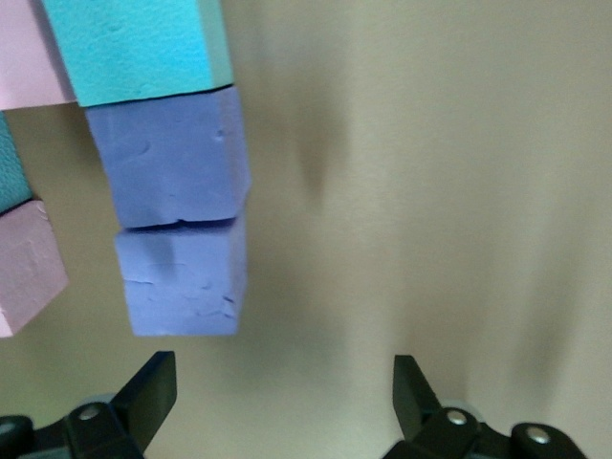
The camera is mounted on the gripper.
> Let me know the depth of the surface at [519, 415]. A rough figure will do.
33 cm
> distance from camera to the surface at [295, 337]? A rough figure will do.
28 cm
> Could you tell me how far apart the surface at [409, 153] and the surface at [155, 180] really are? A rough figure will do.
15 cm
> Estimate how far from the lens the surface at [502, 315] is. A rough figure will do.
28 cm
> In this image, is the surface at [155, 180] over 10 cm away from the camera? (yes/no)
Yes
